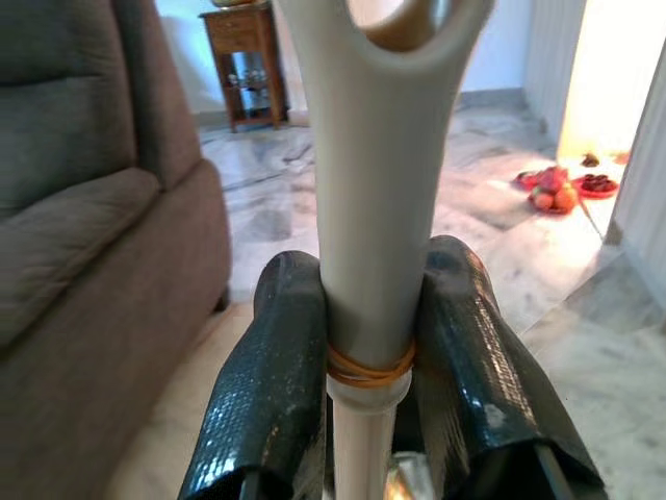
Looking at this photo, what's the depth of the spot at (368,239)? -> I'd estimate 0.071 m.
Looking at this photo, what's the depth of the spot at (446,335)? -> I'd estimate 0.070 m.
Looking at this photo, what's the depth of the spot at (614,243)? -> I'd estimate 1.369 m.
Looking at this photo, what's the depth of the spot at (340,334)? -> I'd estimate 0.083 m.
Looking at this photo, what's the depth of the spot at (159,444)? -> I'd estimate 0.951 m.
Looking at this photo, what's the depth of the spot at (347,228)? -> I'd estimate 0.072 m.
